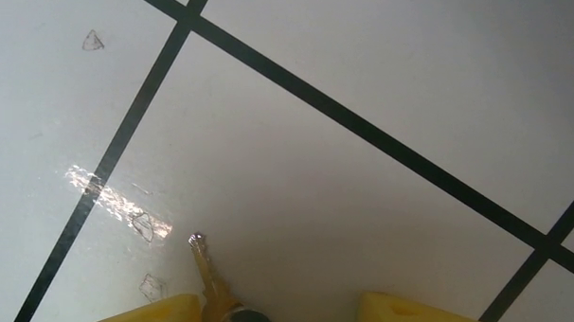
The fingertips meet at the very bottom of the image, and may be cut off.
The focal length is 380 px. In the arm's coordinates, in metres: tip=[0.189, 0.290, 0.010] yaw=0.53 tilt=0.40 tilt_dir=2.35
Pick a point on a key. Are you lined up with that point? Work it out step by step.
Key: at (209, 277)
Going straight down, the gripper lands at: (279, 309)
Gap right in the image ≈ -0.018 m
Gap up in the image ≈ 0.008 m
Image right, in the arm's axes = (cos(yaw), sin(yaw)) = (cos(0.53), sin(0.53)) = (0.863, 0.506)
Image up, in the arm's axes = (-sin(yaw), cos(yaw)) = (-0.506, 0.863)
Move = gap right × image right + gap up × image up = -0.018 × (0.863, 0.506) + 0.008 × (-0.506, 0.863) = (-0.020, -0.002) m
New position = tip + move = (0.189, 0.290) + (-0.020, -0.002) = (0.169, 0.288) m
Distance to move = √((-0.020)² + (-0.002)²) = 0.02010 m
Lined up (within 0.02 m)? 0.02010 ≥ 0.02, so no
